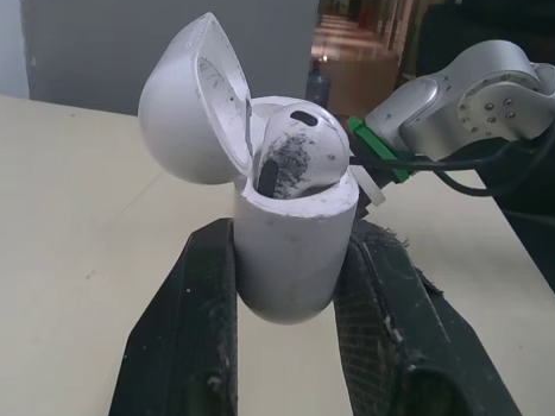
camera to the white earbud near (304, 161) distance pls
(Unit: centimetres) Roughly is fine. 7 centimetres
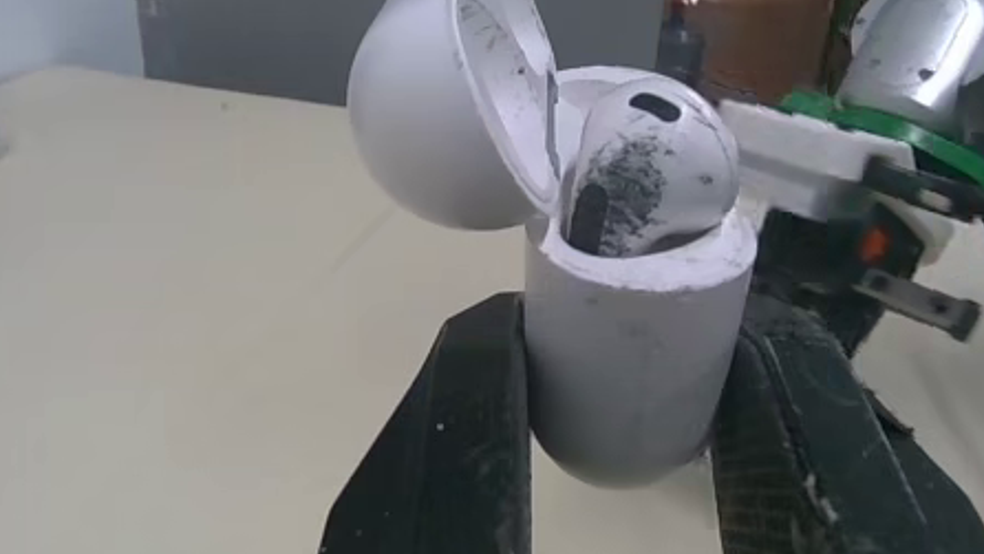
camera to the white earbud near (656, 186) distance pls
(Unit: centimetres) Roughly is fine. 7 centimetres
